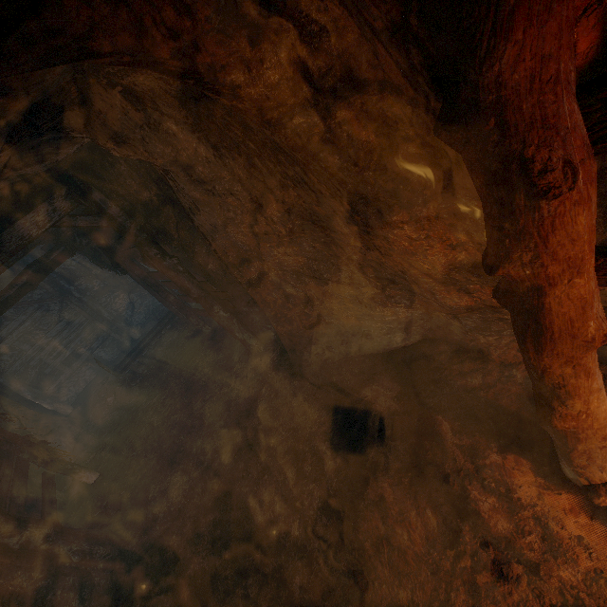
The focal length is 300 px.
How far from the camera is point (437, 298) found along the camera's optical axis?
3.04 meters

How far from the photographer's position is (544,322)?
1395mm

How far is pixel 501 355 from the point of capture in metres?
3.53

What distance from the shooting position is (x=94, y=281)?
12.0 metres

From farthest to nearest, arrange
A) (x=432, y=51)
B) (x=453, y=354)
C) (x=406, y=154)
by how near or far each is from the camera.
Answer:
(x=453, y=354)
(x=406, y=154)
(x=432, y=51)

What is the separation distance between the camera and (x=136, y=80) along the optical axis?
93.1 inches

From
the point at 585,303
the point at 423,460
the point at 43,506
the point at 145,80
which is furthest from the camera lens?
the point at 43,506

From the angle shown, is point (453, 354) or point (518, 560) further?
point (453, 354)

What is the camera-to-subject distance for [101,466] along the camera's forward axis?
7285mm

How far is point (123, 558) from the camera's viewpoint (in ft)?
16.0

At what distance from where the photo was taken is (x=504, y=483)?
287 centimetres

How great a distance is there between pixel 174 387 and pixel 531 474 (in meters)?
7.36

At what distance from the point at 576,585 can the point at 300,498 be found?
8.60 feet

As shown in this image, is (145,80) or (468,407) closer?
(145,80)

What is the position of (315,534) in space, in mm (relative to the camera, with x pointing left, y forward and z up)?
(-135, 3449, -2625)

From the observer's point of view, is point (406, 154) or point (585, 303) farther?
point (406, 154)

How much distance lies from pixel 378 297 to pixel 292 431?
97.5 inches

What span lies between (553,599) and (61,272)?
1447 cm

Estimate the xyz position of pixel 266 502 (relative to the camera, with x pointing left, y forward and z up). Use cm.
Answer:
(51, 409, -268)

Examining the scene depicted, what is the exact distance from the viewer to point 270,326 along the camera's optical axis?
642 cm

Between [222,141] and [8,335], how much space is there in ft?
39.4

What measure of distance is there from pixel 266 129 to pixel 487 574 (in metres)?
3.91

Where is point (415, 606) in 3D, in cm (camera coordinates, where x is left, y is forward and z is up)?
(-97, 262, -261)
